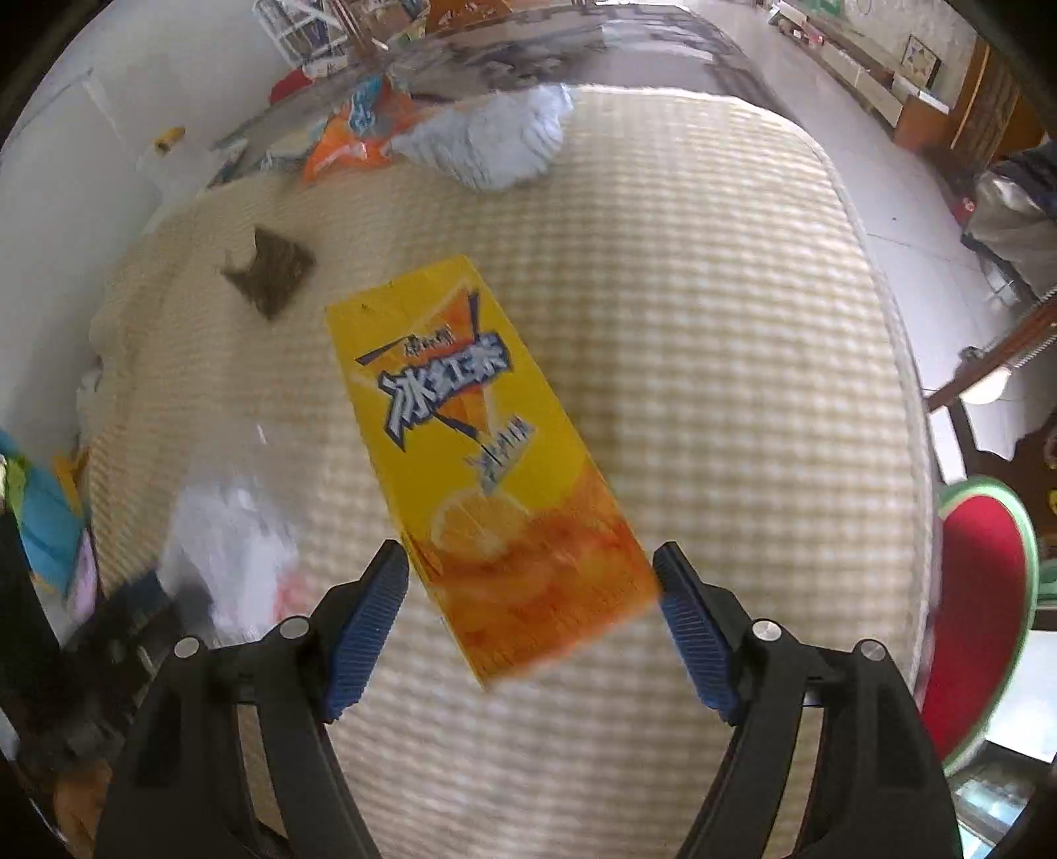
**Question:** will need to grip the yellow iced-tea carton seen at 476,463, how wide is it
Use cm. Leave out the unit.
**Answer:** 6

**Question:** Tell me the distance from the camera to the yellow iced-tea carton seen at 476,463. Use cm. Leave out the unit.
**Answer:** 11

